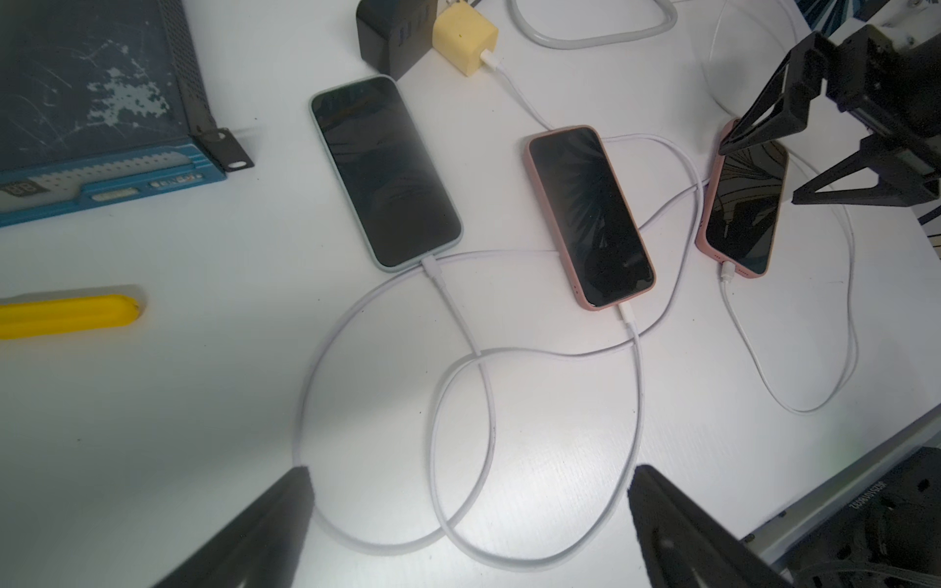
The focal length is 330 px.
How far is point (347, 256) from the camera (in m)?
0.25
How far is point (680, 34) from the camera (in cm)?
37.0
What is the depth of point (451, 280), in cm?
25.9
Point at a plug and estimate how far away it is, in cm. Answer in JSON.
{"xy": [465, 33], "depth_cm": 27.9}
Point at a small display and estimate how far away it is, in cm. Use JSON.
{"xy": [409, 221], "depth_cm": 25.2}
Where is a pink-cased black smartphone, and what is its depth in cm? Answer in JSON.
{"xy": [603, 252], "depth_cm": 27.5}
